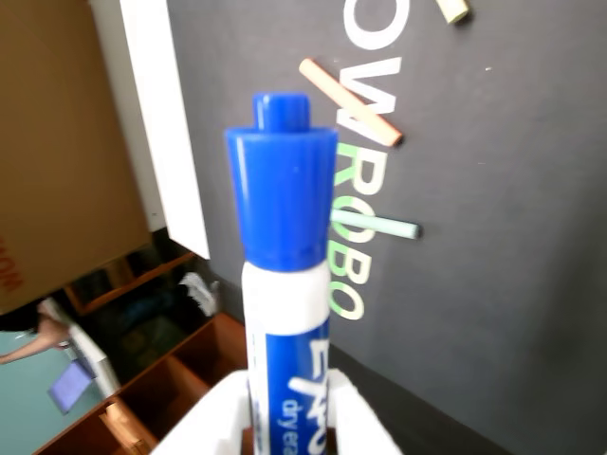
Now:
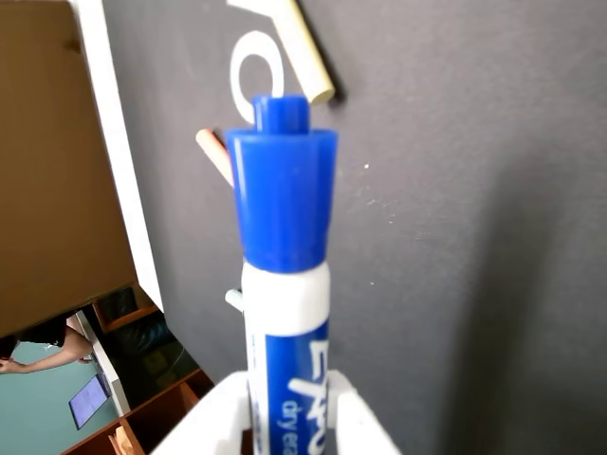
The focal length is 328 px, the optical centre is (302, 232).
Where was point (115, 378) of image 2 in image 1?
[101, 358]
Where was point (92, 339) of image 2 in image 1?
[68, 323]
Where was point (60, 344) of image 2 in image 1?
[35, 331]
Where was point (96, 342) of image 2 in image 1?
[73, 326]
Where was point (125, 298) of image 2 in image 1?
[98, 279]
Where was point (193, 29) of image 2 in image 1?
out of view
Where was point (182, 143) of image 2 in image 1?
[267, 79]
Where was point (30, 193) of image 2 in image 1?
[49, 152]
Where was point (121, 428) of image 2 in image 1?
[114, 406]
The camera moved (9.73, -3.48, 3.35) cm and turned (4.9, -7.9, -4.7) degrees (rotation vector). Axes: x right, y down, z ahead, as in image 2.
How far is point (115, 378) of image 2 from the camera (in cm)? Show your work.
Same point in image 1: (101, 358)
Lens distortion: small
Without the rotation = (101, 358) rotated by (-4.9, 7.9, 4.7) degrees = (143, 366)
Parallax in x = 143 − 115 = 28 px
Pixels from centre = 143 − 302 = -159 px
Depth = (focal length × move right − pixels from centre × move ahead) ÷ parallax = (328 × 9.73 − (-159) × 3.35) ÷ 28 = (3191.44 − (-532.65)) ÷ 28 = 3724.09 ÷ 28 = 133.0 cm
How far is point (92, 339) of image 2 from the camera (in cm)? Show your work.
Same point in image 1: (68, 323)
Lens distortion: small
Without the rotation = (68, 323) rotated by (-4.9, 7.9, 4.7) degrees = (119, 328)
Parallax in x = 119 − 92 = 27 px
Pixels from centre = 119 − 302 = -183 px
Depth = (focal length × move right − pixels from centre × move ahead) ÷ parallax = (328 × 9.73 − (-183) × 3.35) ÷ 27 = (3191.44 − (-613.05)) ÷ 27 = 3804.49 ÷ 27 = 140.9 cm
